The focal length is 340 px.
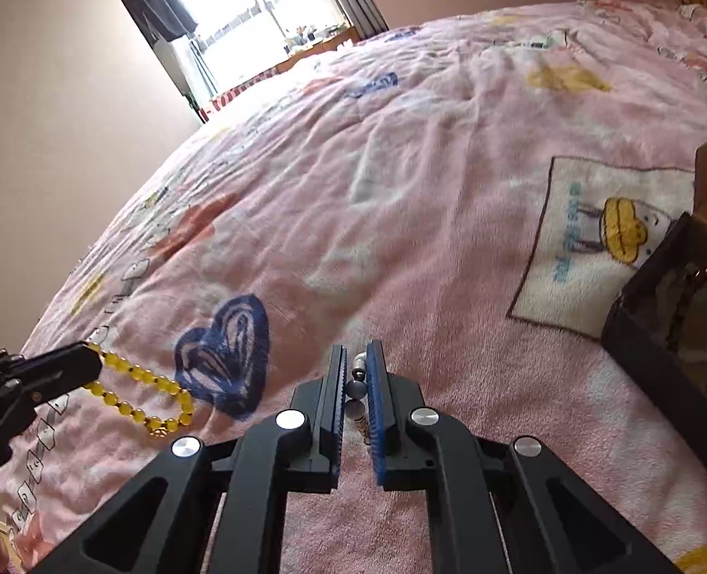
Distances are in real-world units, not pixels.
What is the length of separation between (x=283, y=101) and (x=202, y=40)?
2582 millimetres

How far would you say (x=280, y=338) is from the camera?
0.821ft

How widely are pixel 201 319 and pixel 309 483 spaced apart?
0.273m

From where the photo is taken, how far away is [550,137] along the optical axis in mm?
265

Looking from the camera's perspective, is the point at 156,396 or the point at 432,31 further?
the point at 432,31

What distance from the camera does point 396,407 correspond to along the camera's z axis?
0.090 m

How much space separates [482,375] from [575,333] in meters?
0.057

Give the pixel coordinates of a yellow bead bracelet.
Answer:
(142,392)

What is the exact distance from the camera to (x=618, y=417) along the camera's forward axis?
0.113 m

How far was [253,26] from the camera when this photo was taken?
2.084 meters

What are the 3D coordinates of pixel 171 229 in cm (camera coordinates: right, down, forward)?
(-29.6, -9.0, 48.4)

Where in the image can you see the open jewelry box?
(677, 389)

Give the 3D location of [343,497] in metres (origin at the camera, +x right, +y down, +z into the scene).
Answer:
(-0.006, 0.119, 0.162)

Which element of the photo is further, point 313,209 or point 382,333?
point 313,209

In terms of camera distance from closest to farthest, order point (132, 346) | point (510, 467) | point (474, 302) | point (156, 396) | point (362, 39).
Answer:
1. point (510, 467)
2. point (474, 302)
3. point (156, 396)
4. point (132, 346)
5. point (362, 39)

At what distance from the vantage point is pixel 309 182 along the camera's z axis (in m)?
0.390

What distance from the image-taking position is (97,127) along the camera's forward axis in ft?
4.210

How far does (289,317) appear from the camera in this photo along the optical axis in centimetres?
25.7

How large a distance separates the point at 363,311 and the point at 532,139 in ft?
0.776
